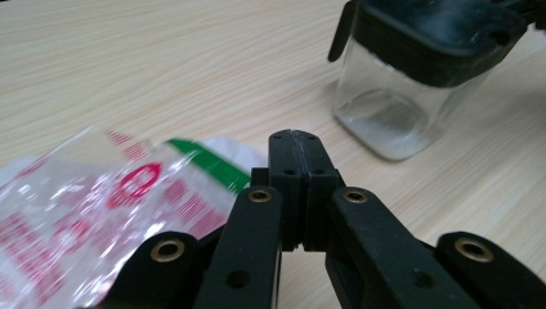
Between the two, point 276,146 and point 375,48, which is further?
point 375,48

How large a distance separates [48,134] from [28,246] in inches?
4.69

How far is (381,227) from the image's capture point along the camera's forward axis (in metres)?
0.063

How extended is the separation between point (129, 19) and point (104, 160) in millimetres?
247

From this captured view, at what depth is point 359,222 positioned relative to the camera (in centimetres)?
6.5

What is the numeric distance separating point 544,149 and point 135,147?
0.287 m

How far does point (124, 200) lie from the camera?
131 mm

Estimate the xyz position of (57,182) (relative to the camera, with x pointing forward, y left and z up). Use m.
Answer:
(0.129, 0.100, -0.013)

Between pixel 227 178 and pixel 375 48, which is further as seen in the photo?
pixel 375 48

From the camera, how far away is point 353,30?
172mm

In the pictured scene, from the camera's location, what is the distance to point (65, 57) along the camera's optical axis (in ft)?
0.871

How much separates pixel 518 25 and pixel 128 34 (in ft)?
1.073

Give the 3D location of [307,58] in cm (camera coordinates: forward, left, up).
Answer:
(27.8, -3.4, 9.6)

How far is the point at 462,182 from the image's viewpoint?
0.190 metres

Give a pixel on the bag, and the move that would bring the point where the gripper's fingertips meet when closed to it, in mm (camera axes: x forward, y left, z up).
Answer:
(97, 198), offset (23, 87, -25)

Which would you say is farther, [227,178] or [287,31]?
[287,31]

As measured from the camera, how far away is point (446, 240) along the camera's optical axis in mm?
61

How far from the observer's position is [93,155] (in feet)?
0.454
